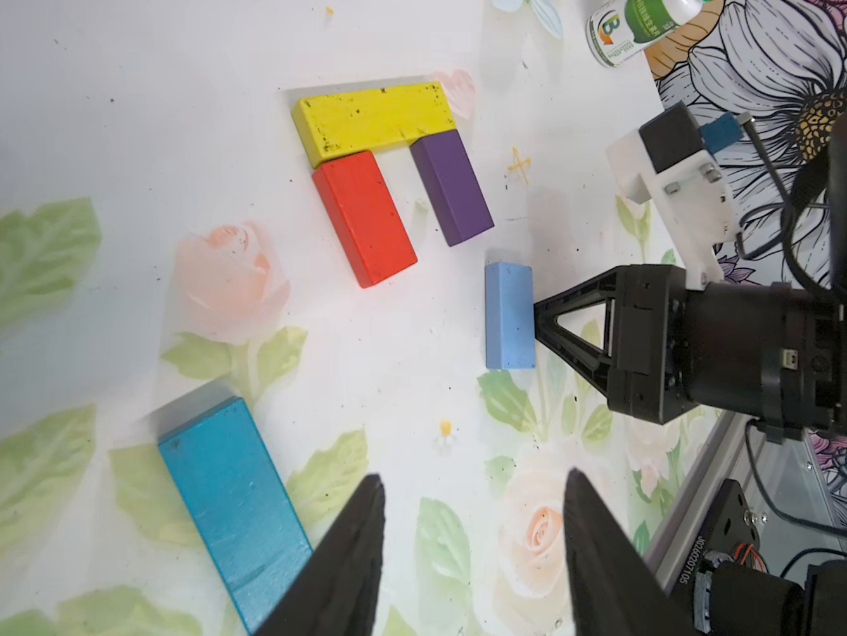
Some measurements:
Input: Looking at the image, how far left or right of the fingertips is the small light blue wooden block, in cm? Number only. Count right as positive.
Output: 1.9
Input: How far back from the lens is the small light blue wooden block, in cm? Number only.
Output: 26.2
